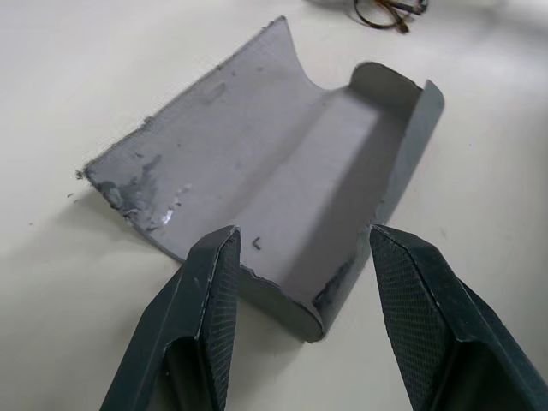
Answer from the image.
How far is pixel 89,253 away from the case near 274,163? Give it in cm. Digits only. 10.0
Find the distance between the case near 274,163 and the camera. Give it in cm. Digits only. 18.4
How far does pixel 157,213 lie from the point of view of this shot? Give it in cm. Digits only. 16.0
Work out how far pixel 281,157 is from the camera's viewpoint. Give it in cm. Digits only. 18.7
